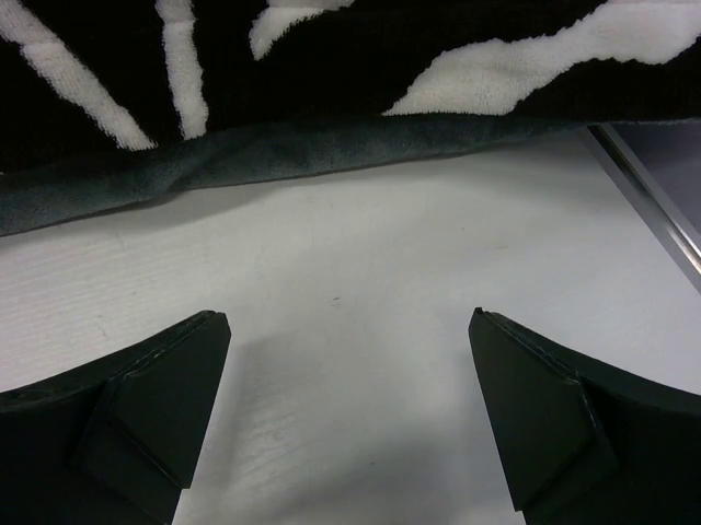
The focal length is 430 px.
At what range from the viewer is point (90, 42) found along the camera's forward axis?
13.8 centimetres

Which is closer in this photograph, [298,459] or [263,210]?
[298,459]

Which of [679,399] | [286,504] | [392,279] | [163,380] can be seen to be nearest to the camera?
[679,399]

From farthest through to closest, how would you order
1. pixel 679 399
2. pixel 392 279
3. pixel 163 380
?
pixel 392 279, pixel 163 380, pixel 679 399

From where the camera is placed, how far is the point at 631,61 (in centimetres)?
16.0

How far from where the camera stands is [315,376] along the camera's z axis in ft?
0.581

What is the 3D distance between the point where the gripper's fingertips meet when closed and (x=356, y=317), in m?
0.042

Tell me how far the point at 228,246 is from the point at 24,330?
8.7 centimetres

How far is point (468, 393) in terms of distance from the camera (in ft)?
0.593

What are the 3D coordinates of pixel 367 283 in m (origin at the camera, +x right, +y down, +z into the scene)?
(0.009, 0.010, 0.198)

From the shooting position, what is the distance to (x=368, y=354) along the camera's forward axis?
7.23 inches

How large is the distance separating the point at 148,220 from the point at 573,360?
182 mm

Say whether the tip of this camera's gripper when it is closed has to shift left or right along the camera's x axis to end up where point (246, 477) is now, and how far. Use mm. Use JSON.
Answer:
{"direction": "left", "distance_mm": 34}

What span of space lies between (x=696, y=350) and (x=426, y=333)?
0.429 feet

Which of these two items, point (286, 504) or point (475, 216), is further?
point (475, 216)

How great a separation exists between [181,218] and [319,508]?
13.8 centimetres

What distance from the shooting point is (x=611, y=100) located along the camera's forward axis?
0.555ft

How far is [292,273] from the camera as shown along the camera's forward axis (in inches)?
7.72

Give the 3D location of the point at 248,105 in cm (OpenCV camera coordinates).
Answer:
(-3.9, -6.1, 16.9)

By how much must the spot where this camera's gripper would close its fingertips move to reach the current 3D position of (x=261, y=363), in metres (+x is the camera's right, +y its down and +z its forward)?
(-0.033, 0.024, 0.028)

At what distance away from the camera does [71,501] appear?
0.231ft

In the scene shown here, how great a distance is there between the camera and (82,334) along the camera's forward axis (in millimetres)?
174

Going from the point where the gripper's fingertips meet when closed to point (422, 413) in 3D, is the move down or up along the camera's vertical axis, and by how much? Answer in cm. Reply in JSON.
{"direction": "down", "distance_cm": 4.4}

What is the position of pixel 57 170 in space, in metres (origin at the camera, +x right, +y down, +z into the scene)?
(-0.117, -0.037, 0.172)

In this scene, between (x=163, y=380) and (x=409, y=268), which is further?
(x=409, y=268)

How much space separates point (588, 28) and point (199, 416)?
0.615 ft

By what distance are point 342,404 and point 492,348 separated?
0.232ft
